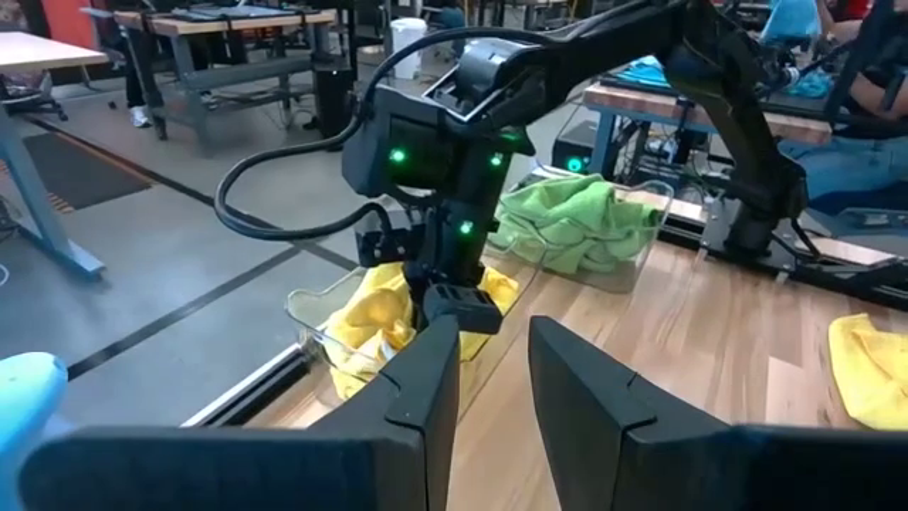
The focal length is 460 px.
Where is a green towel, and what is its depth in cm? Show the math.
Location: (565, 212)
Edge pixels: (556, 269), (595, 175)
Size in the image = sqrt((595 - 556)**2 + (269 - 175)**2) = 102 px
Physical size ~ 14.6 cm
Distance = focal length * physical size / size in the image = 460 * 14.6 / 102 = 65.8 cm
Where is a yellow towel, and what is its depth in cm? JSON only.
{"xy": [868, 352], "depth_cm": 51.8}
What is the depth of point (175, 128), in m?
3.767
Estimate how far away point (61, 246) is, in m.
2.046
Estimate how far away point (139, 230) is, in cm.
238.3
